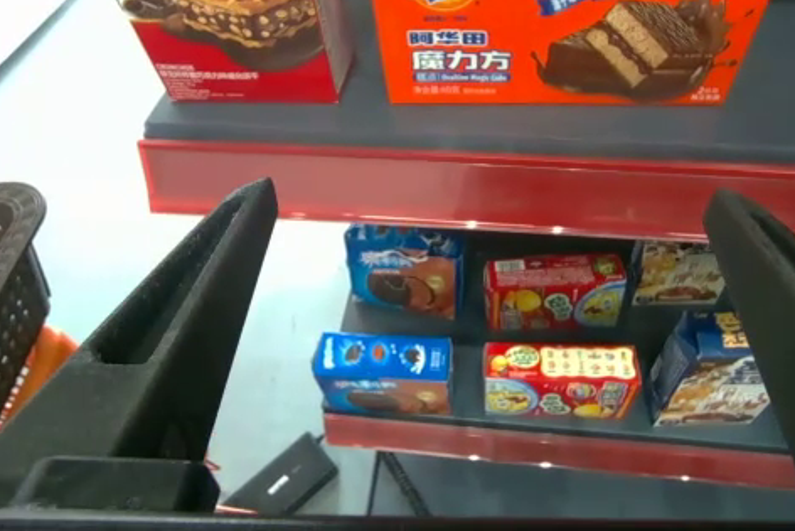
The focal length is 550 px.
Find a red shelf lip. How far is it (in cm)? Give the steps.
Pixel: (583, 193)
Edge pixels: (559, 234), (564, 156)
Span in pixels = √((564 − 559)² + (234 − 156)²) = 78 px
Actual span ≈ 3.7 cm
Depth = focal length × actual span ÷ span in pixels = 550 × 3.7 ÷ 78 = 26.1 cm
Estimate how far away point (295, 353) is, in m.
1.042
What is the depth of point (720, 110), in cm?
25.0
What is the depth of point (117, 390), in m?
0.075
